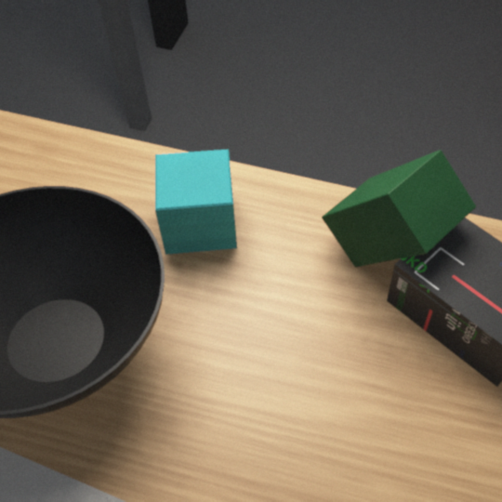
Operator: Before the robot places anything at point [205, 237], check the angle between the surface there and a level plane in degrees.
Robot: around 90°
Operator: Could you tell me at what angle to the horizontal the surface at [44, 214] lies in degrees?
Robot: around 61°
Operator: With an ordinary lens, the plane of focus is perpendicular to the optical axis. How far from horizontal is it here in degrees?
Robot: around 36°
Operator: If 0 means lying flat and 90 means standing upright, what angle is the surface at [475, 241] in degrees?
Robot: around 0°
